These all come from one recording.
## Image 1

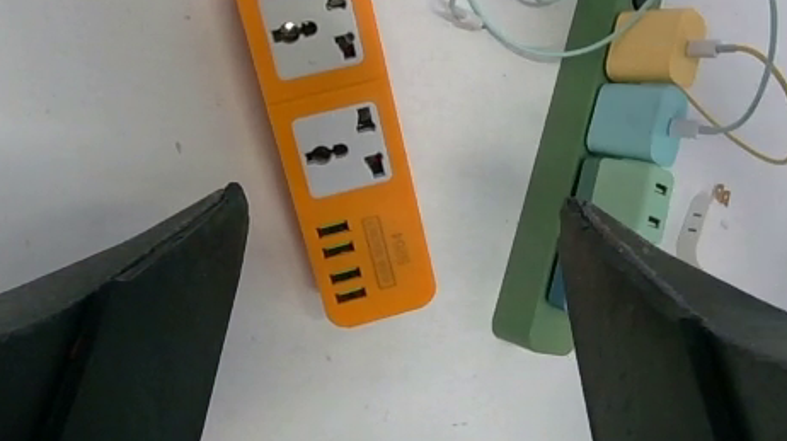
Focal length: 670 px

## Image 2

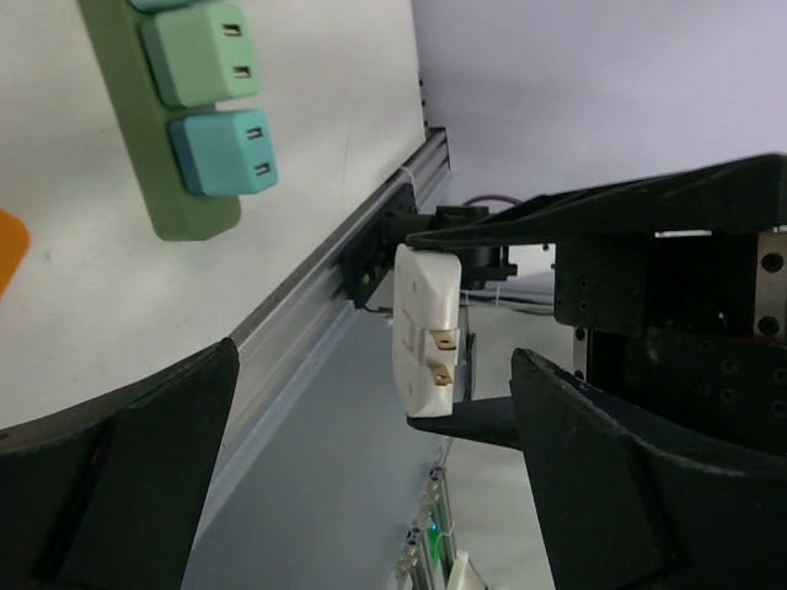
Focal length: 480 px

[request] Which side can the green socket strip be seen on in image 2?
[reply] left
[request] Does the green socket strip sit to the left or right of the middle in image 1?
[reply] right
